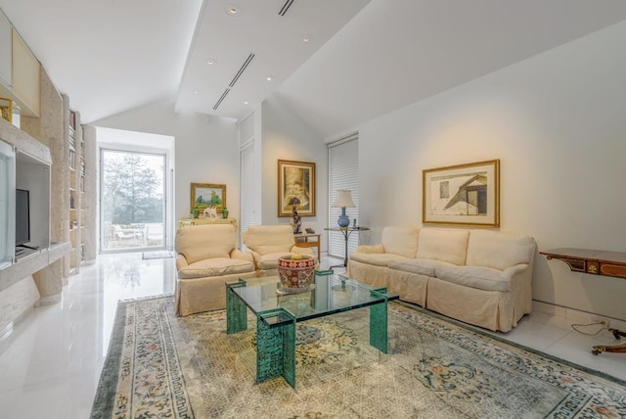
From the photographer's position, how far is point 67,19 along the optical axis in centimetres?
296

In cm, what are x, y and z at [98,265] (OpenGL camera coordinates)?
(-421, -110, -573)

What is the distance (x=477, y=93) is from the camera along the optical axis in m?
3.72

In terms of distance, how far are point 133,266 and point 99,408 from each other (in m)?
4.56

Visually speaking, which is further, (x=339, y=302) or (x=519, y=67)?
(x=519, y=67)

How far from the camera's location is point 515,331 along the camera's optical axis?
272 cm

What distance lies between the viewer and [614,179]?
8.77 feet

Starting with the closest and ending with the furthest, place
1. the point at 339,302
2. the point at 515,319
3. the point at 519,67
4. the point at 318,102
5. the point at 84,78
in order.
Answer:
1. the point at 339,302
2. the point at 515,319
3. the point at 519,67
4. the point at 84,78
5. the point at 318,102

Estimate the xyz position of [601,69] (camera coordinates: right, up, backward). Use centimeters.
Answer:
(272, 132, -276)

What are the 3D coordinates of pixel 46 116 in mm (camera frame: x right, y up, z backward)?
(-3087, 1082, -3387)

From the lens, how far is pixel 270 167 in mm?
5922

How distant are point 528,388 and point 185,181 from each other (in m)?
6.74

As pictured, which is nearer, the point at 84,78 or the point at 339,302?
the point at 339,302

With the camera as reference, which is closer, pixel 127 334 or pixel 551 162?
pixel 127 334

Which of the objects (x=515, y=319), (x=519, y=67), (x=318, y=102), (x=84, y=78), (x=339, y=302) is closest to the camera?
(x=339, y=302)

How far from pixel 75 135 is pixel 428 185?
6000 mm

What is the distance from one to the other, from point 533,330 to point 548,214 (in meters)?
1.21

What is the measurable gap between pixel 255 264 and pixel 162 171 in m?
5.81

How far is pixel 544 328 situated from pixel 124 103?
7.33 meters

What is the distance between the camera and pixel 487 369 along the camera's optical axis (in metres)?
2.04

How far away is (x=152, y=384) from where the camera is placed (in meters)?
1.86

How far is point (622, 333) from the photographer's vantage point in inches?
94.6

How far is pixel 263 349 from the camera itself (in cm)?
192
